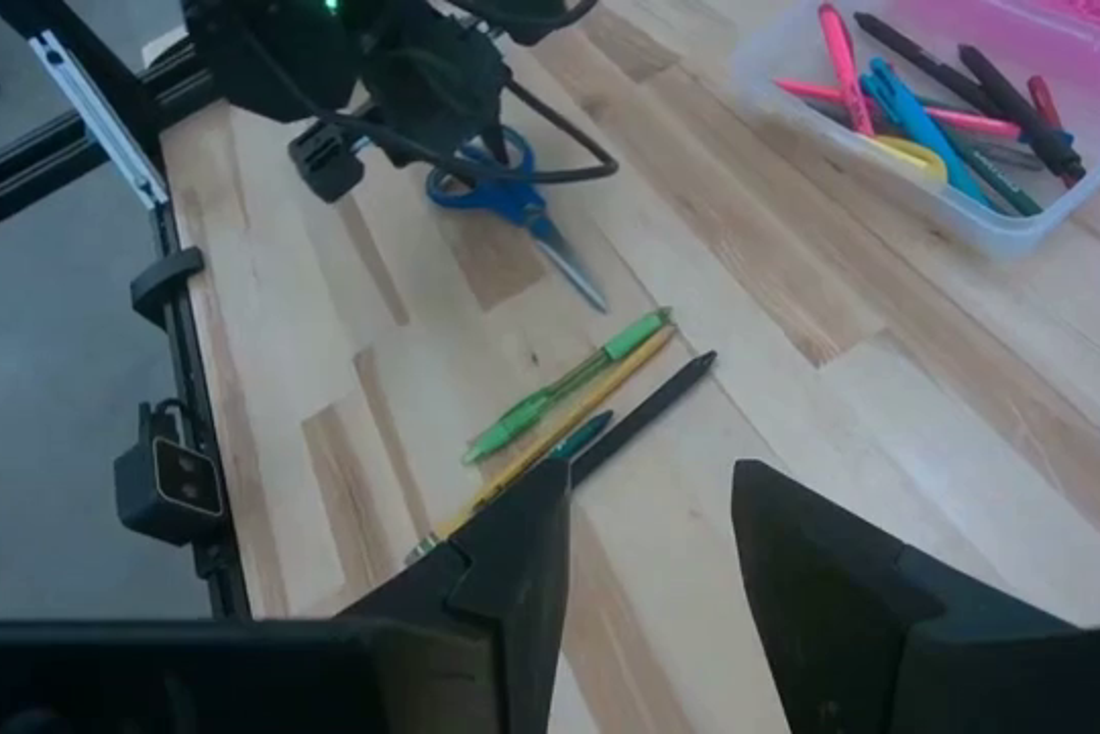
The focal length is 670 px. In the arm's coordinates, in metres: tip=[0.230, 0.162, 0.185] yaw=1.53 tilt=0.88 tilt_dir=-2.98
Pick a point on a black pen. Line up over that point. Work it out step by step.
Black pen: at (911, 51)
Going straight down, the gripper lands at: (728, 638)
Gap right in the picture ~ 0.147 m
Gap up in the picture ~ 0.340 m
Picture right, in the arm's axes = (cos(yaw), sin(yaw)) = (cos(1.53), sin(1.53)) = (0.041, 0.999)
Picture up, in the arm's axes = (-sin(yaw), cos(yaw)) = (-0.999, 0.041)
Move = gap right * picture right + gap up * picture up = 0.147 * (0.041, 0.999) + 0.340 * (-0.999, 0.041) = (-0.334, 0.161) m
New position = tip + move = (0.230, 0.162) + (-0.334, 0.161) = (-0.104, 0.323) m
Distance to move = sqrt((-0.334)**2 + 0.161**2) = 0.371 m
Already lined up (within 0.02 m)? 0.371 >= 0.02, so no
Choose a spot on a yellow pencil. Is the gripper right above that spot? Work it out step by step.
Yellow pencil: at (644, 353)
Going straight down, the gripper lands at: (728, 638)
Gap right in the picture ~ -0.031 m
Gap up in the picture ~ 0.148 m
Picture right, in the arm's axes = (cos(yaw), sin(yaw)) = (cos(1.53), sin(1.53)) = (0.041, 0.999)
Picture up, in the arm's axes = (-sin(yaw), cos(yaw)) = (-0.999, 0.041)
Move = gap right * picture right + gap up * picture up = -0.031 * (0.041, 0.999) + 0.148 * (-0.999, 0.041) = (-0.149, -0.025) m
New position = tip + move = (0.230, 0.162) + (-0.149, -0.025) = (0.081, 0.137) m
Distance to move = sqrt((-0.149)**2 + (-0.025)**2) = 0.151 m
Lined up (within 0.02 m)? 0.151 >= 0.02, so no
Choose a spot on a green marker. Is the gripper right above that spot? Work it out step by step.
Green marker: at (528, 410)
Going straight down, the gripper lands at: (728, 638)
Gap right in the picture ~ -0.096 m
Gap up in the picture ~ 0.119 m
Picture right, in the arm's axes = (cos(yaw), sin(yaw)) = (cos(1.53), sin(1.53)) = (0.041, 0.999)
Picture up, in the arm's axes = (-sin(yaw), cos(yaw)) = (-0.999, 0.041)
Move = gap right * picture right + gap up * picture up = -0.096 * (0.041, 0.999) + 0.119 * (-0.999, 0.041) = (-0.123, -0.091) m
New position = tip + move = (0.230, 0.162) + (-0.123, -0.091) = (0.107, 0.071) m
Distance to move = sqrt((-0.123)**2 + (-0.091)**2) = 0.153 m
Lined up (within 0.02 m)? 0.153 >= 0.02, so no
